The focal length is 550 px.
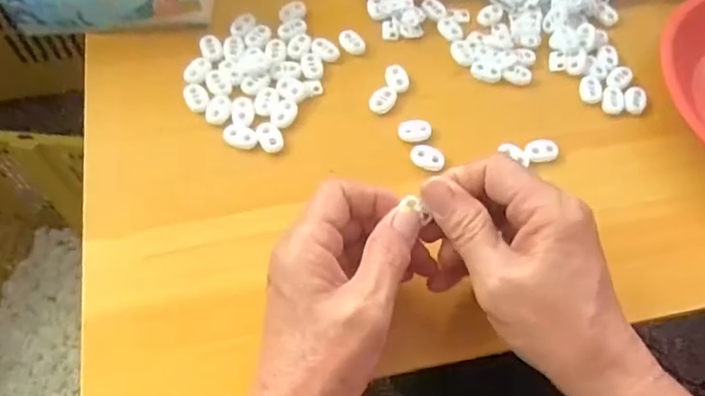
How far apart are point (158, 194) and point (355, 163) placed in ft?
0.42

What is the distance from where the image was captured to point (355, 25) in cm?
41.5

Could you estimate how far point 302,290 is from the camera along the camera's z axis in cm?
25.1

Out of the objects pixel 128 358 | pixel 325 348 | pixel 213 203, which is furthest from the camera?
pixel 213 203

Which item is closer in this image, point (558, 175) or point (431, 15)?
point (558, 175)

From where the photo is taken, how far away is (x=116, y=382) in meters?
0.30

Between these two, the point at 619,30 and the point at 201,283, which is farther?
the point at 619,30

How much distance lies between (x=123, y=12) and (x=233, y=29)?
7.5 cm

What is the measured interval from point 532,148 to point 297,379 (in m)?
0.23

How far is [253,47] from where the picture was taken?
1.311 ft

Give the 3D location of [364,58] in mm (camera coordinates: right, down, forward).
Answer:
(9, -102, 404)

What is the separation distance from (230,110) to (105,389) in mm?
187

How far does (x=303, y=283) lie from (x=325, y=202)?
43mm

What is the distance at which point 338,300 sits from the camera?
0.810 feet

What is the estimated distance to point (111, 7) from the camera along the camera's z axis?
0.38 m

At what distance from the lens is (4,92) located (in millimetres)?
940

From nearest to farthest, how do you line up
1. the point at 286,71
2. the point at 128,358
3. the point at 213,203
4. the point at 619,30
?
the point at 128,358, the point at 213,203, the point at 286,71, the point at 619,30

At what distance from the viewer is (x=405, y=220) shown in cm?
27.4

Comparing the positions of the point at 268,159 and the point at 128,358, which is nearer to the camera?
the point at 128,358

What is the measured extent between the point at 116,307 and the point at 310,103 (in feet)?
0.59

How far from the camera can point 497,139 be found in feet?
1.25

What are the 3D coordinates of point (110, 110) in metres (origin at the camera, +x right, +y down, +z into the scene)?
(-0.157, -0.057, 0.357)

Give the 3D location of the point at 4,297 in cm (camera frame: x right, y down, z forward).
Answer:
(-47.9, 13.7, 76.1)
